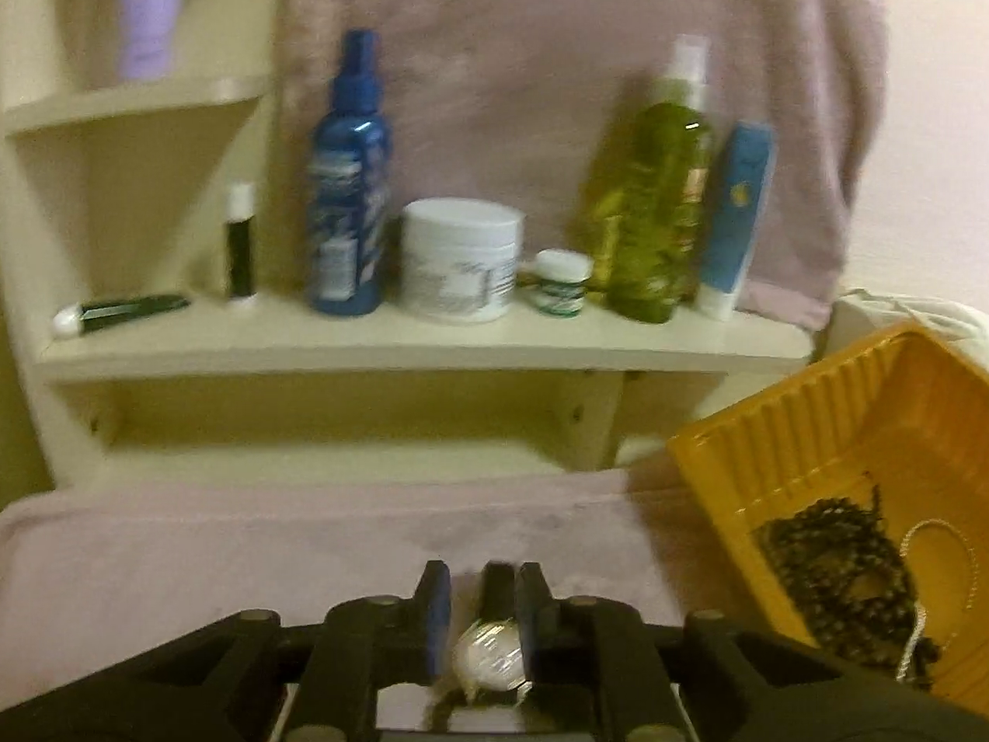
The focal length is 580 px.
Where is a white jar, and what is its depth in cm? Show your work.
Position in the image: (461, 247)
Edge pixels: (403, 255), (516, 264)
Span in the image = sqrt((516 - 403)**2 + (264 - 255)**2) = 113 px
True span ~ 5.9 cm
Depth = focal length * true span / span in the image = 580 * 5.9 / 113 = 30.3 cm
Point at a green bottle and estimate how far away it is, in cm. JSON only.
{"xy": [667, 167], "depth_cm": 29.4}
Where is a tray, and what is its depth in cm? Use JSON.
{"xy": [900, 416], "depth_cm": 33.1}
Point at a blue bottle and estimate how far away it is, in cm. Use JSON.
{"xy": [353, 139], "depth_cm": 24.7}
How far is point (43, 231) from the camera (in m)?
0.222
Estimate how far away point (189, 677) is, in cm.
7.3
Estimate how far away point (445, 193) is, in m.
0.312
